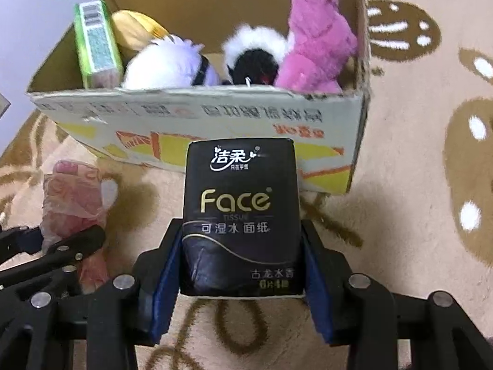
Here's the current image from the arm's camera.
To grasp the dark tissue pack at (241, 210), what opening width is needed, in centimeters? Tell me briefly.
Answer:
Somewhere near 4.4 cm.
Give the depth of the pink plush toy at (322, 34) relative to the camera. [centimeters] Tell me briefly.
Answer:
It's 16.8 cm away.
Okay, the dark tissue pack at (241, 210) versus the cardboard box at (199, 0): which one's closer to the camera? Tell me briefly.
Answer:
Pretty sure it's the dark tissue pack.
